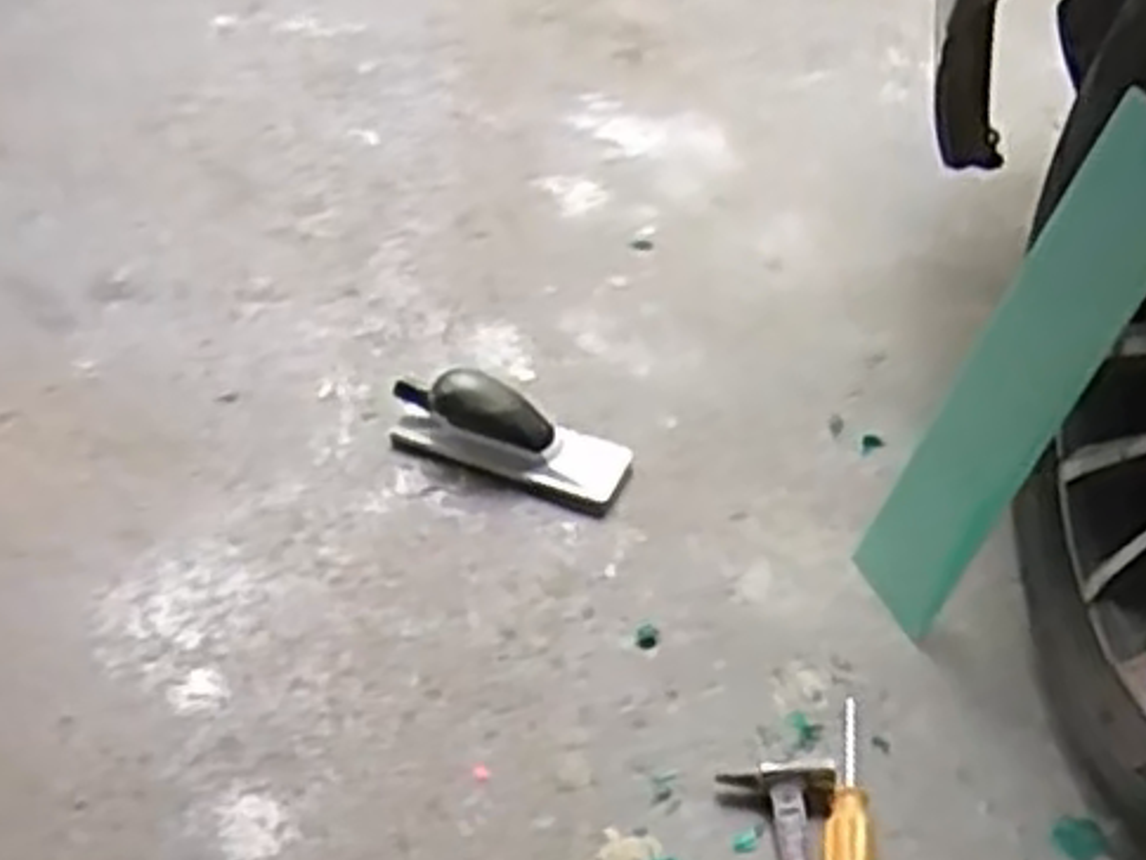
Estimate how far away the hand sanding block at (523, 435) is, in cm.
119.1
